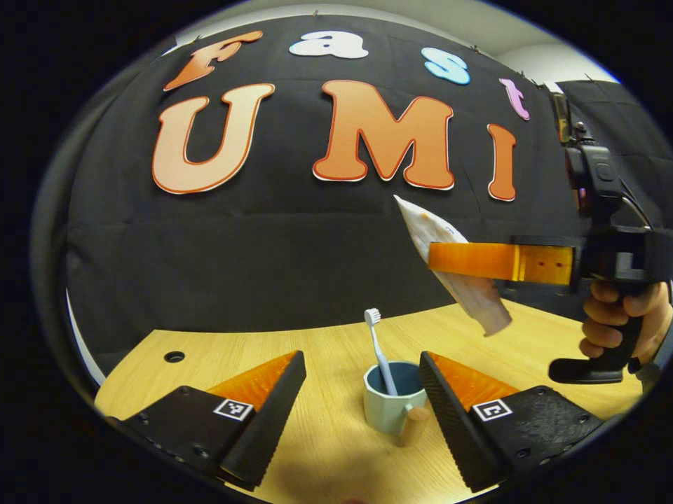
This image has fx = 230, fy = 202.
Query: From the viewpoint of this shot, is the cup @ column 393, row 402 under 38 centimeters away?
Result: yep
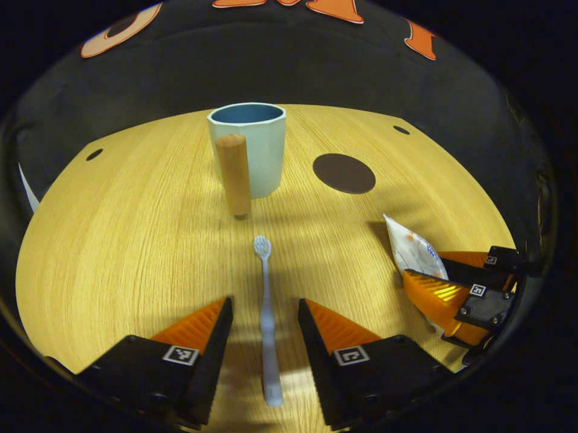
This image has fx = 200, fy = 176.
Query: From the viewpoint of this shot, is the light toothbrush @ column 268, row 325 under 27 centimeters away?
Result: yep
